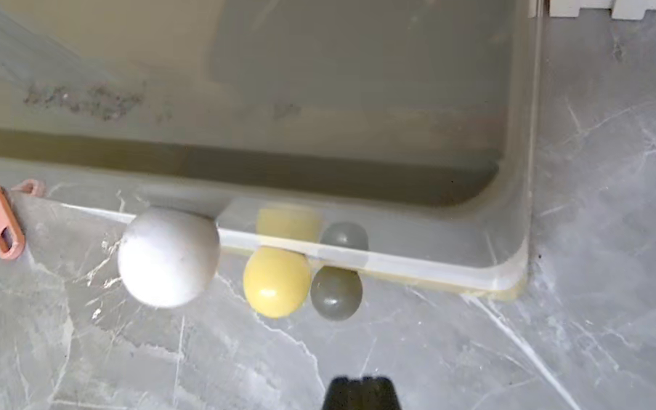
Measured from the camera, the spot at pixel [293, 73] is 0.111 m away.
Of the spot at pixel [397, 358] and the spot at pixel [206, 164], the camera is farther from the spot at pixel [397, 358].
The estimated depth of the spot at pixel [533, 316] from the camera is 0.276 m.
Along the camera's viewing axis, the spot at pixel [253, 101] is 0.113 m out.
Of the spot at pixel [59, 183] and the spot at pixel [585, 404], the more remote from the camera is the spot at pixel [585, 404].
